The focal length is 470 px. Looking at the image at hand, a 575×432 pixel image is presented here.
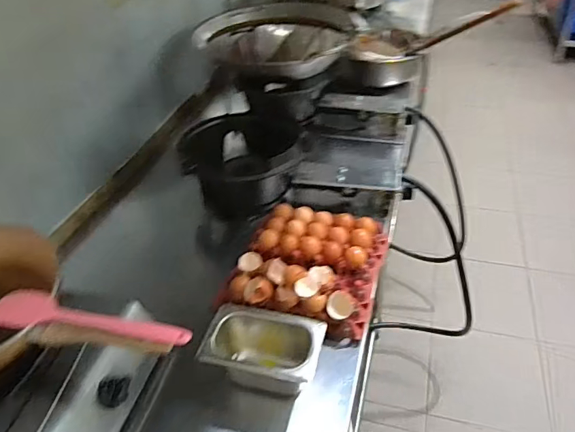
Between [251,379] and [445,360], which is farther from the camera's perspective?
[445,360]

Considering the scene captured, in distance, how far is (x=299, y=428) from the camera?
711mm

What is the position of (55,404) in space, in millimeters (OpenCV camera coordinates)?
(-317, 257, 649)

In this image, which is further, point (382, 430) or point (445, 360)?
point (445, 360)

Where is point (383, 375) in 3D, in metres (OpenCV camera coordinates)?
(0.329, 0.547, 1.601)

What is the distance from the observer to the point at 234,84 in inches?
57.12

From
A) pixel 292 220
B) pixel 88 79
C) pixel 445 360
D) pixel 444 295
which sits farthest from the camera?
pixel 444 295

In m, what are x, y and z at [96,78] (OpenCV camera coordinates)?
(-0.460, -0.332, 1.143)

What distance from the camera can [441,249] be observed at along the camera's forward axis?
1939mm

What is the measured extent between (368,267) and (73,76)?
790mm

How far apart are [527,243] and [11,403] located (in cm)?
207.2

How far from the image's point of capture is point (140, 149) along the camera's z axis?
131.2 cm

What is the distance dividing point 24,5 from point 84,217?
461 millimetres

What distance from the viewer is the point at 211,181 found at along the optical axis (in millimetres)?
1137

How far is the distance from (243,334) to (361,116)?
0.84 meters

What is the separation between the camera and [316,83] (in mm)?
1370

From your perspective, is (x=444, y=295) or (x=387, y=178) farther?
(x=444, y=295)

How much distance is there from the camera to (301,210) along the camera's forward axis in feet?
3.40

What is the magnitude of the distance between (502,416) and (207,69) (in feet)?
5.10

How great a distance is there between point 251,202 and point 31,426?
26.01 inches

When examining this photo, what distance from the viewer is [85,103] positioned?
44.15 inches

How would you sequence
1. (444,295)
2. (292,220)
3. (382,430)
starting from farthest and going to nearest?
1. (444,295)
2. (382,430)
3. (292,220)

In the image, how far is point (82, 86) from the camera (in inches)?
43.81
